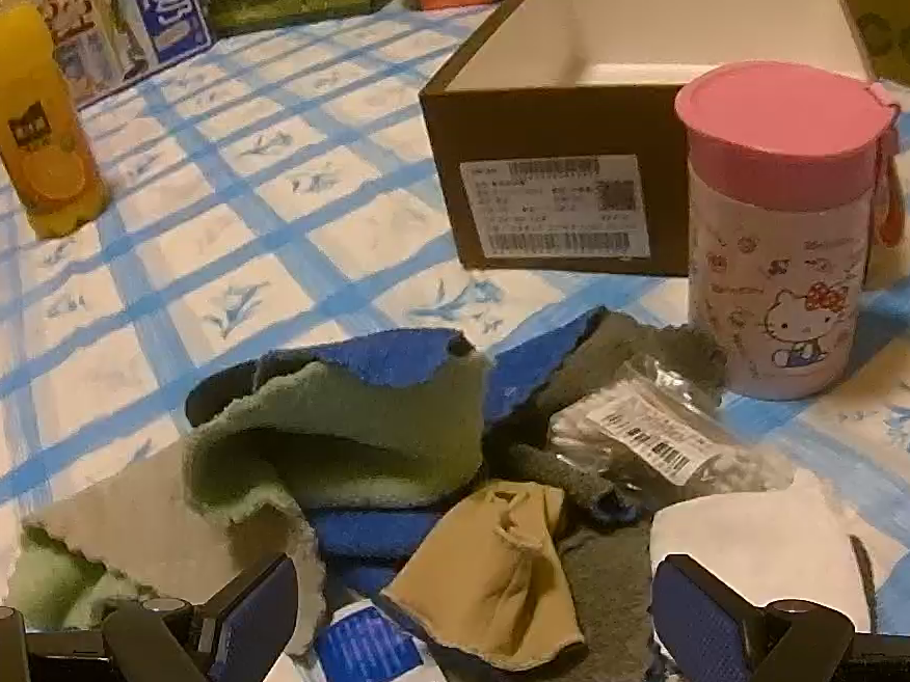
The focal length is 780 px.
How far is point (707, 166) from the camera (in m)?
0.299
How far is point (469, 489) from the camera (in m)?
0.314
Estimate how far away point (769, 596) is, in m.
0.247
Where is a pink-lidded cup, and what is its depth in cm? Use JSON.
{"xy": [783, 246], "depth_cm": 29.8}
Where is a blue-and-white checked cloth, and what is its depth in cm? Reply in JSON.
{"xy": [228, 205], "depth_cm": 61.5}
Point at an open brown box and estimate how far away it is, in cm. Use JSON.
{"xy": [560, 153], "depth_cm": 40.1}
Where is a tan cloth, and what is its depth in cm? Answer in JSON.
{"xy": [498, 589], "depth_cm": 24.9}
